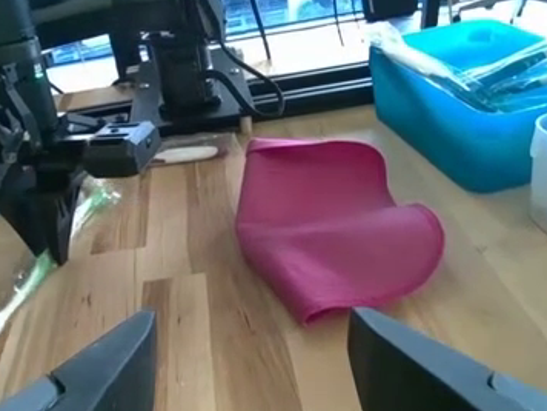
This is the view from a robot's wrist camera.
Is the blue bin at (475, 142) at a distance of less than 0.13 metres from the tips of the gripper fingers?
no
